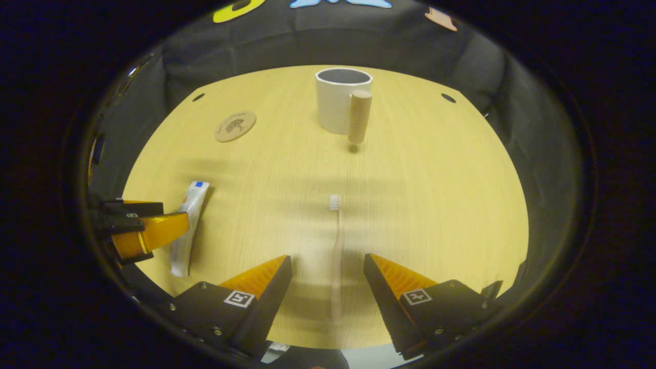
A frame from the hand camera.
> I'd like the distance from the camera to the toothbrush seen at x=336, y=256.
Around 16.7 centimetres
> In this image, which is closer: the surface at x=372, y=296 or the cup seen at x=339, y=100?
The surface at x=372, y=296
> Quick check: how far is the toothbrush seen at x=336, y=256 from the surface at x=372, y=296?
Around 7.2 centimetres
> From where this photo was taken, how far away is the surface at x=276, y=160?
Around 22.5 centimetres
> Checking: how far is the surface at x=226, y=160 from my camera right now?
Around 22.9 centimetres
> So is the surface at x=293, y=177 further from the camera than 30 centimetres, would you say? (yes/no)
No
